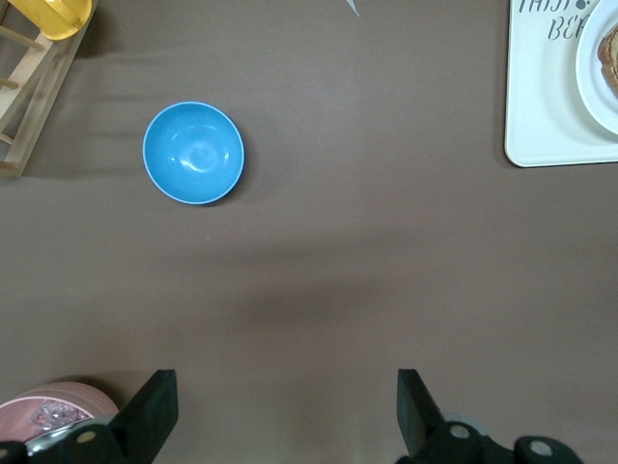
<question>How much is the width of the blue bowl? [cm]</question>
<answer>13.2</answer>
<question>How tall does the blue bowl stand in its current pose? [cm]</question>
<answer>4.0</answer>
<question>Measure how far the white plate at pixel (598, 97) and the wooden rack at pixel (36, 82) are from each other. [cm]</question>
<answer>78.4</answer>
